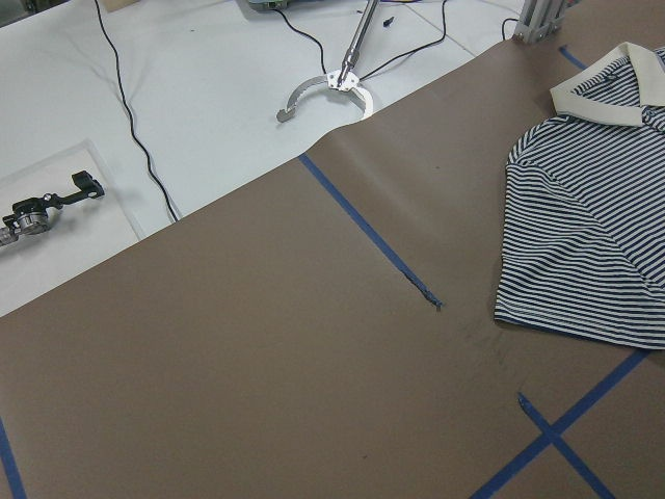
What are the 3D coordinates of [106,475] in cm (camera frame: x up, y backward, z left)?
(-19.4, -41.8, 19.7)

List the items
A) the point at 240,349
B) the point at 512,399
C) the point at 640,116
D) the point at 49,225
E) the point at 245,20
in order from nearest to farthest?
1. the point at 512,399
2. the point at 240,349
3. the point at 640,116
4. the point at 49,225
5. the point at 245,20

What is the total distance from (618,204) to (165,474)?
0.542m

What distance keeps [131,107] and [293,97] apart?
0.884ft

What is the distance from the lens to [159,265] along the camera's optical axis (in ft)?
1.715

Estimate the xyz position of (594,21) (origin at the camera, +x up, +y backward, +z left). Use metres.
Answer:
(0.340, -0.708, -0.386)

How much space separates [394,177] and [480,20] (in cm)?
49.9

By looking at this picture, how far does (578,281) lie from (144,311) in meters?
0.446

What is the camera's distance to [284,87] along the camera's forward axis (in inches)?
31.79

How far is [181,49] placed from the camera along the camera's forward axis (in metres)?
0.865

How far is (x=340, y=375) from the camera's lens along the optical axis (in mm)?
456

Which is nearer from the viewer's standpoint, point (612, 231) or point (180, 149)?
point (612, 231)

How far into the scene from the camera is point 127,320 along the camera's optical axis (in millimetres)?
492

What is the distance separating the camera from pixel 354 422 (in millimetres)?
435

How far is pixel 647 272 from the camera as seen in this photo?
0.497 metres

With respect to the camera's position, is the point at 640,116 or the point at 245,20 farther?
the point at 245,20

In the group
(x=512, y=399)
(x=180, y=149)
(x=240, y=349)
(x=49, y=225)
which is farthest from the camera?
(x=180, y=149)

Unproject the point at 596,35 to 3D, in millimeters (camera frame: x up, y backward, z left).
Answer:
(312, -692, -380)

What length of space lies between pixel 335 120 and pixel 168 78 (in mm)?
303

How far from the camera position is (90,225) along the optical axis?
676 millimetres

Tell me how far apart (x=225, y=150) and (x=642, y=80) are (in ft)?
1.929

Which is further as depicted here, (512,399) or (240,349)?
(240,349)

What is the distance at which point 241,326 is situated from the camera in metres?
0.485
